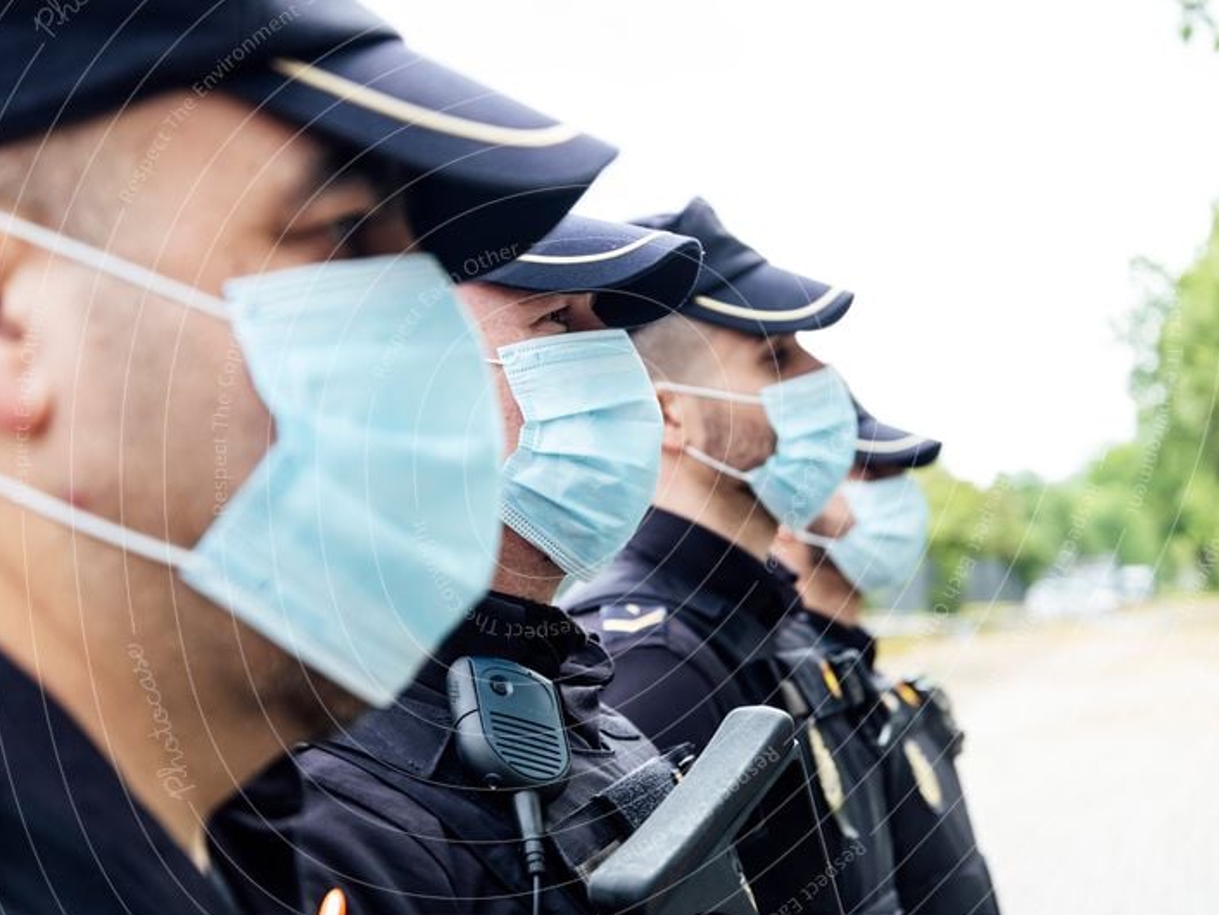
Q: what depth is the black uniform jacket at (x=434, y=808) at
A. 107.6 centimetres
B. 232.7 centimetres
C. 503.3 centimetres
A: A
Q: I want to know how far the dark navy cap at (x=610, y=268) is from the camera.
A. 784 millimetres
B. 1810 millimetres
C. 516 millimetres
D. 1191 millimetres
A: D
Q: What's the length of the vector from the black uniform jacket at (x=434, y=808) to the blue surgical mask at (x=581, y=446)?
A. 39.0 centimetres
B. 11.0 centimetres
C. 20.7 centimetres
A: C
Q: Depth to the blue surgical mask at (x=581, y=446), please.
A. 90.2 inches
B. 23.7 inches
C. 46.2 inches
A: C
